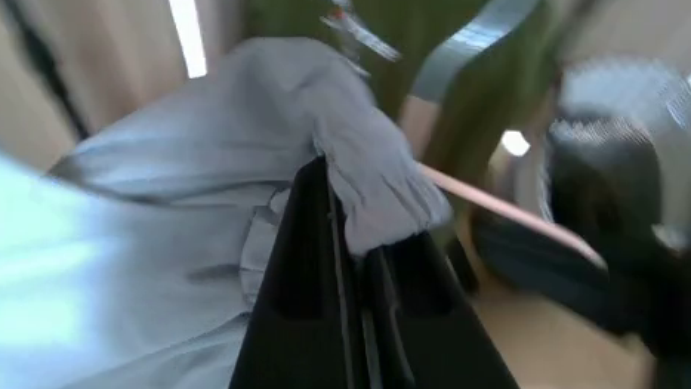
Question: How far into the scene is the spot at pixel (54, 12), counting from the camera (cm)? Just the number.
Answer: 65.1

Question: Work out whether the spot at pixel (11, 122) or the spot at pixel (496, 300) is the more distant one.
Answer: spot at pixel (496, 300)

Question: Camera-to-spot at pixel (61, 30) range (cm)? Just the number.
Answer: 67.7

Question: How much greater is the camera distance to the spot at pixel (539, 352) than to the spot at pixel (193, 61) (cm)? Just the number.
Answer: 43.9

Question: Where along the depth axis is the spot at pixel (200, 33), counting from the camera (cm)? Just the number.
Answer: 74.7

Question: distance the spot at pixel (496, 300) and the spot at pixel (193, 61)
In cm, please. Just the number.
Answer: 99.2

